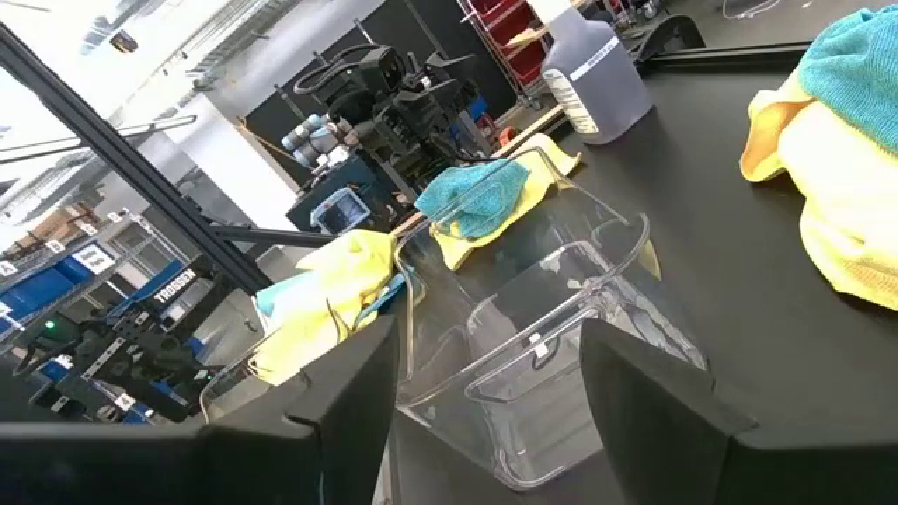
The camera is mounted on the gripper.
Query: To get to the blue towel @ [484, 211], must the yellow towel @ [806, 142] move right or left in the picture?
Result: left
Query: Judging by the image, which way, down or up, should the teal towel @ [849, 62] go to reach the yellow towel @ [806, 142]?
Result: down
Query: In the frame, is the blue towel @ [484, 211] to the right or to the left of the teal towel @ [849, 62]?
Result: left
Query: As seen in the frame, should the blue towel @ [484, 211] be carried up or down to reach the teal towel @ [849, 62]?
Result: up
